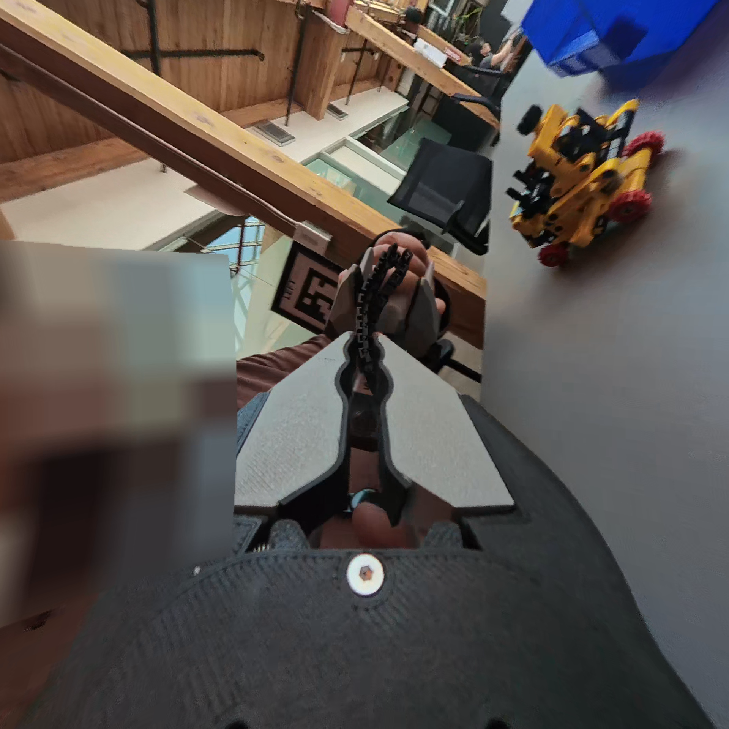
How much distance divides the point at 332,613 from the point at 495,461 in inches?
1.91

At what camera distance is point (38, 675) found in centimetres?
20.6

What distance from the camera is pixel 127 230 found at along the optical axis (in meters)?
2.343

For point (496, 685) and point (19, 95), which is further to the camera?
point (19, 95)

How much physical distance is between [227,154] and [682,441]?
1229 millimetres

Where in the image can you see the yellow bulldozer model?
(576, 185)

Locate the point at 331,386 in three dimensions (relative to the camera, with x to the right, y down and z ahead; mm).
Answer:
(-11, 7, 98)

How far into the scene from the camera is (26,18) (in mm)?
907

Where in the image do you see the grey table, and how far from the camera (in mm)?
(591, 394), 137 mm

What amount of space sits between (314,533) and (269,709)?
9.74 inches

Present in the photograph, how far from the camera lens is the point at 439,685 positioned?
0.039 meters

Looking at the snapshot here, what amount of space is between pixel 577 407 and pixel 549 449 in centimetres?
2.3

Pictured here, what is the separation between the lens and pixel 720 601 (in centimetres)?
7.5

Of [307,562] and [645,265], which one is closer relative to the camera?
[307,562]

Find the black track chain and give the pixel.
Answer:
[365, 339]

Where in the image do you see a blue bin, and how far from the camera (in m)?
(615, 35), 0.214 m

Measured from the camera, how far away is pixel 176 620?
45mm

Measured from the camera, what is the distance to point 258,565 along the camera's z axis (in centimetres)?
5.1

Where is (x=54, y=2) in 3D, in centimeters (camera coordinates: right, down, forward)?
(-207.5, -242.3, 204.7)

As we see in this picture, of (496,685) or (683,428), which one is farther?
(683,428)

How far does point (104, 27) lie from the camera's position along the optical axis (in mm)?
2373
